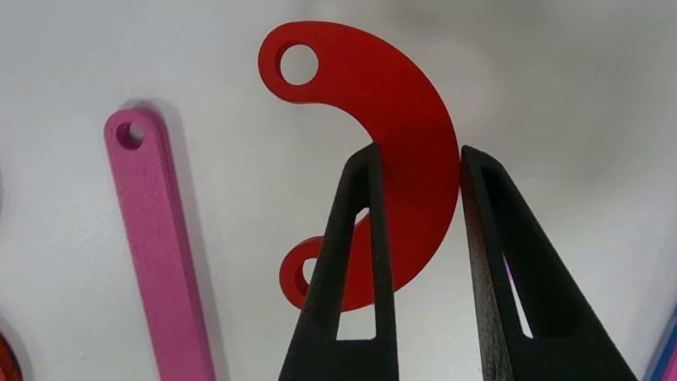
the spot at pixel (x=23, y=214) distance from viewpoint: 20.5 cm.
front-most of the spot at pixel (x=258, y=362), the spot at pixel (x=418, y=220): The spot at pixel (x=418, y=220).
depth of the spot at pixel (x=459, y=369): 18.9 cm.
